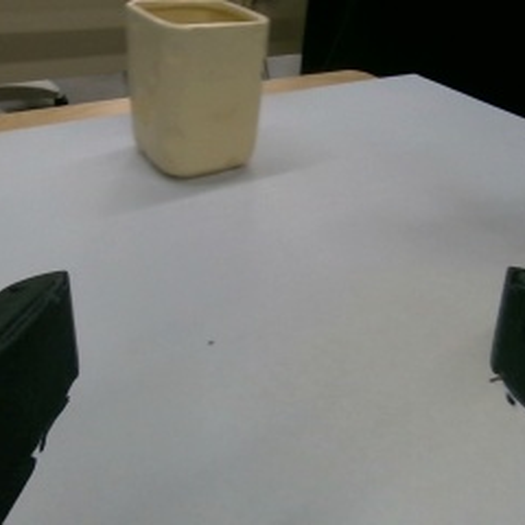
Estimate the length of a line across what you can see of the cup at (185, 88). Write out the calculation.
True size ≈ 9.6 cm
Edges: (130, 88), (261, 88)
Size in pixels = 261 - 130 = 131 px
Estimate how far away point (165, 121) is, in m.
0.33
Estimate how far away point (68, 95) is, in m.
1.92
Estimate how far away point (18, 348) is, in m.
0.07
